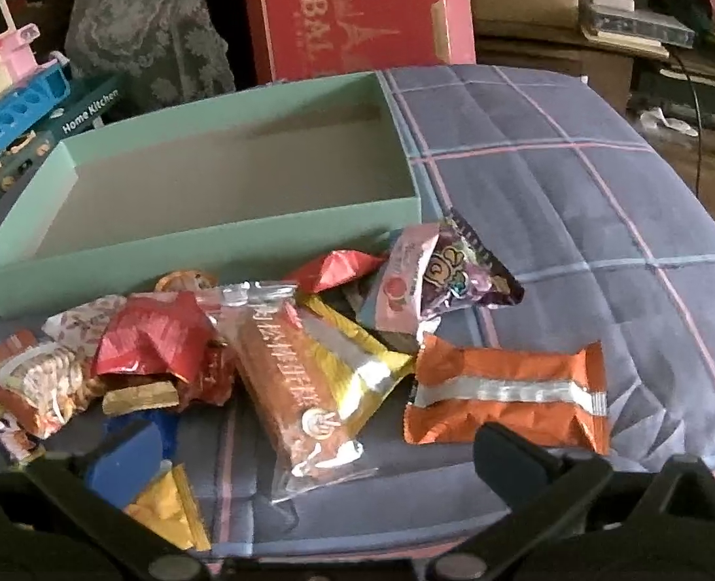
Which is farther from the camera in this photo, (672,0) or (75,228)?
(672,0)

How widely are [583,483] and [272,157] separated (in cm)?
45.8

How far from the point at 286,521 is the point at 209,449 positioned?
67 millimetres

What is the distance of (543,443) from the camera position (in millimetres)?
239

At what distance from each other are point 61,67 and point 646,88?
1.272m

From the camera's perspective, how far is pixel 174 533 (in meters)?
0.218

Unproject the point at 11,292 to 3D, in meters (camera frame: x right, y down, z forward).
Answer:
(-0.296, -0.001, 0.341)

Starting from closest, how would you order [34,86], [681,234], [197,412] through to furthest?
[197,412] → [681,234] → [34,86]

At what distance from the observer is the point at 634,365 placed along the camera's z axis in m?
0.271

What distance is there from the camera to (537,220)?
37.3cm

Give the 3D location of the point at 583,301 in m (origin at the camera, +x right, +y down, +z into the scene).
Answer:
(0.157, 0.006, 0.311)

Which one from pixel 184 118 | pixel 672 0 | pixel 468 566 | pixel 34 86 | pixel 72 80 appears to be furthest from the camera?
pixel 72 80

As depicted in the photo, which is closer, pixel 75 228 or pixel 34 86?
pixel 75 228

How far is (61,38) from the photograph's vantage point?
3.397ft

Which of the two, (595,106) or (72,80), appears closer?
(595,106)

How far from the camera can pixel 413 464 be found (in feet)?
0.814

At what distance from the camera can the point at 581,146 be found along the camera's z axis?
0.446 metres

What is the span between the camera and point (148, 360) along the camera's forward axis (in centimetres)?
26.7

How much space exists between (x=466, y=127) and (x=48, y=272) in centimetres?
42.2

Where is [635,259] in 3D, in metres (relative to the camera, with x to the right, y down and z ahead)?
(0.217, -0.026, 0.333)

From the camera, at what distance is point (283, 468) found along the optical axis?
0.749 ft

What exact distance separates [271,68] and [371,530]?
684 mm

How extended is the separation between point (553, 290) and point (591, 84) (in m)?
0.597
